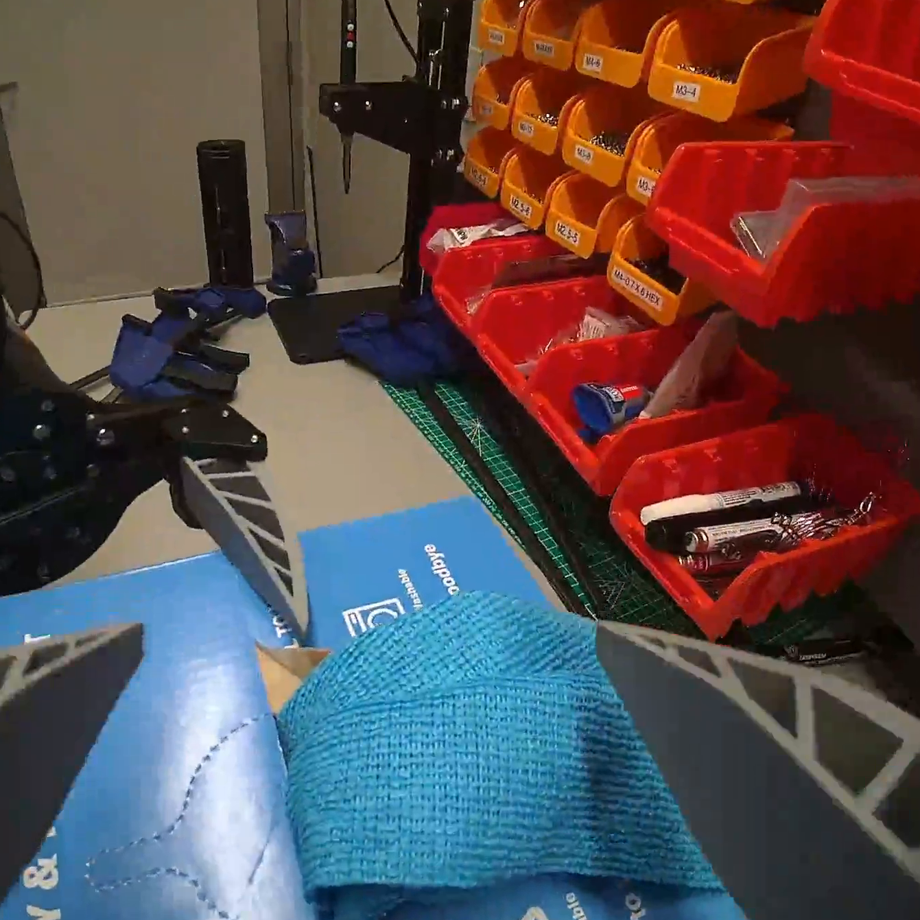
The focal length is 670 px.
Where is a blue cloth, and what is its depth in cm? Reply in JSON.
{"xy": [464, 748], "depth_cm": 12.5}
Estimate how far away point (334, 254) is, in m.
2.208
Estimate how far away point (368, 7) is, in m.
1.459
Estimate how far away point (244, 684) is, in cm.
17.4
